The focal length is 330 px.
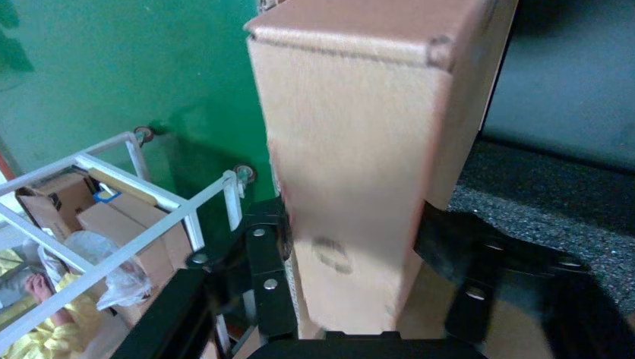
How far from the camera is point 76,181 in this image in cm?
107.8

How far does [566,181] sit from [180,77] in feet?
3.32

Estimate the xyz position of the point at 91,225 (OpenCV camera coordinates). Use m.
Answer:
(-0.651, 0.134, 0.943)

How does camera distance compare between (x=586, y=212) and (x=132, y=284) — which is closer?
(x=586, y=212)

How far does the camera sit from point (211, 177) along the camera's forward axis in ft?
4.08

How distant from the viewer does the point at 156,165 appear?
140.4 centimetres

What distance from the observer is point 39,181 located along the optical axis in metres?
1.06

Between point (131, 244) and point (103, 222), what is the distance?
156 millimetres

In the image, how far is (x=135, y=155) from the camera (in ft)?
4.09

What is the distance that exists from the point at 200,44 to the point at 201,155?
1.385 feet

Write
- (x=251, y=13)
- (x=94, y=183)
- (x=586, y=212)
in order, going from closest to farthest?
(x=586, y=212) → (x=251, y=13) → (x=94, y=183)

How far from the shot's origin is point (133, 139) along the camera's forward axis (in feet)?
4.01

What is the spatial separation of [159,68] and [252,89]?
1.171ft

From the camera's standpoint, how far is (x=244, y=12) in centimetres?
76.3

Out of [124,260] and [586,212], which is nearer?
[586,212]

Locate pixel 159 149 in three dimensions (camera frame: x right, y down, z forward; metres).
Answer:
(-0.627, -0.120, 1.306)

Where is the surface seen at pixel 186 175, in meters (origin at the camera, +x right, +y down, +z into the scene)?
(-0.523, -0.015, 1.319)

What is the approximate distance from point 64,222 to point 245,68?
80.0 cm

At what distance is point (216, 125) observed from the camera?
1.05 meters

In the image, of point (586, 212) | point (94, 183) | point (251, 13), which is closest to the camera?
point (586, 212)

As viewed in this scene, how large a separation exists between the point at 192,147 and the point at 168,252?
0.39 m

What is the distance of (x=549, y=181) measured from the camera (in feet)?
0.82

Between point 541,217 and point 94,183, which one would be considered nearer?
point 541,217
